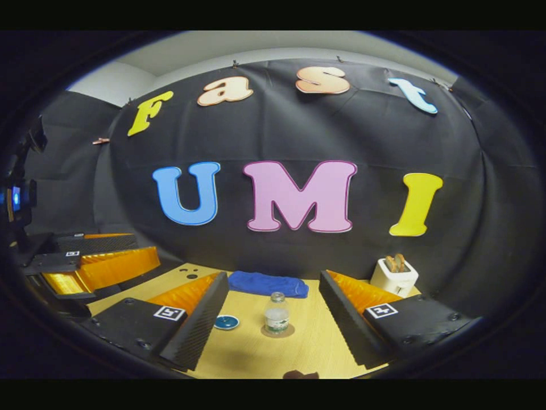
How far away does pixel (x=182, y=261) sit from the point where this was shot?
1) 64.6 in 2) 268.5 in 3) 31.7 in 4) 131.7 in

3

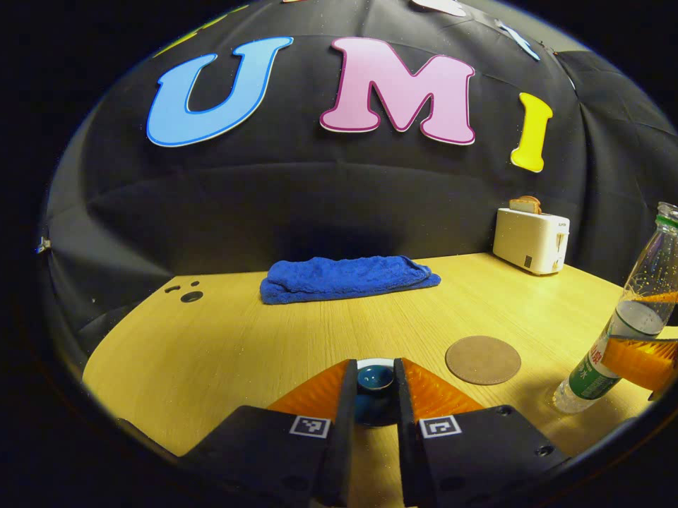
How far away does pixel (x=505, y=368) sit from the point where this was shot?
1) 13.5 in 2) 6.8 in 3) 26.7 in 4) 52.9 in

2

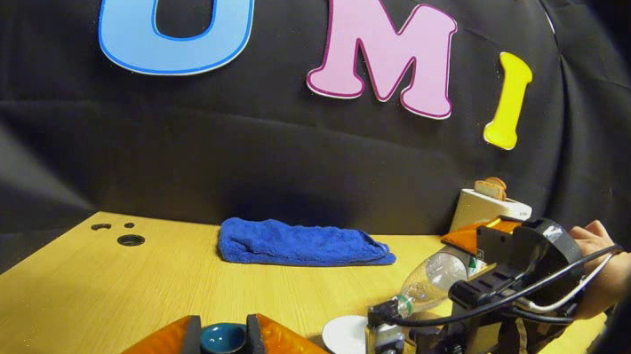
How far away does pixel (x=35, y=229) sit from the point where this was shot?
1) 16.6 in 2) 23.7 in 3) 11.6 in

1

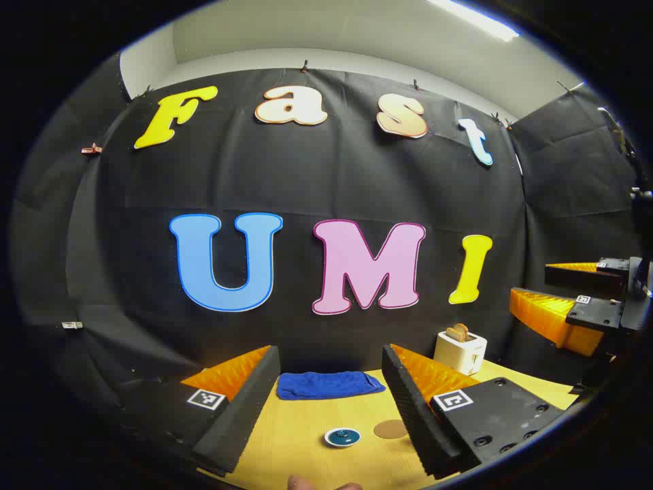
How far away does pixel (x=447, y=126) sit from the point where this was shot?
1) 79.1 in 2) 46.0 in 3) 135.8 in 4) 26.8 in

4

